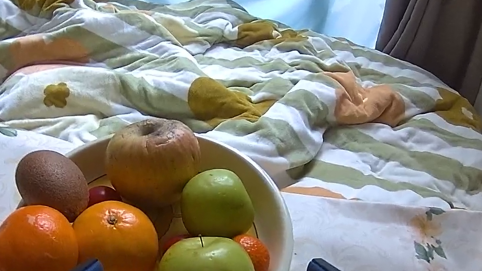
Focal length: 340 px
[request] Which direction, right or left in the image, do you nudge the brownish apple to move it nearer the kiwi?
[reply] Left
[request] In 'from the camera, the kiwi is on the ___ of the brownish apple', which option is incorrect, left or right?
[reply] Right
